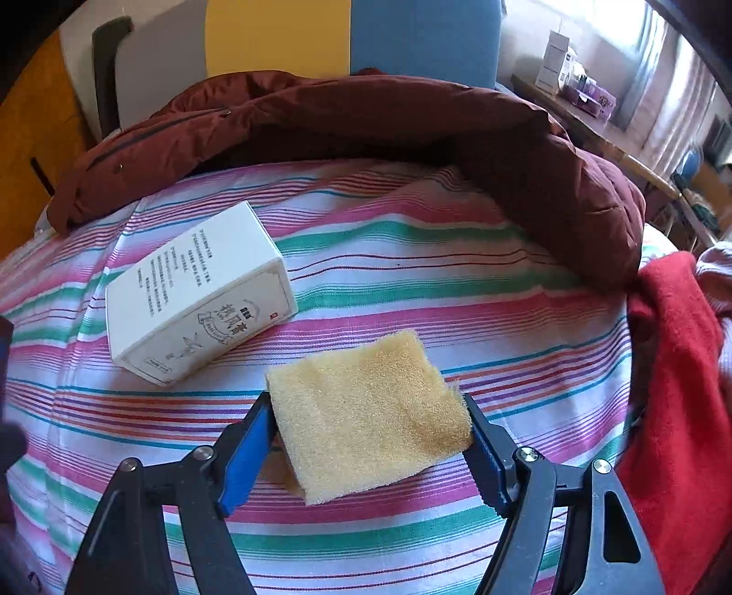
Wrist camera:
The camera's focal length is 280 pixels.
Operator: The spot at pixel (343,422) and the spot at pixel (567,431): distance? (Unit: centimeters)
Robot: 13.7 centimeters
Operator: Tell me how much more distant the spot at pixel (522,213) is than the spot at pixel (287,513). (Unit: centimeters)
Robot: 7.3 centimeters
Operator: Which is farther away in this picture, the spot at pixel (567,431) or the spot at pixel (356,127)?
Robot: the spot at pixel (356,127)
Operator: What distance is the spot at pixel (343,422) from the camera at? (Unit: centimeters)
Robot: 9.7 centimeters
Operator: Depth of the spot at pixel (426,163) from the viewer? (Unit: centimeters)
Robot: 22.5 centimeters
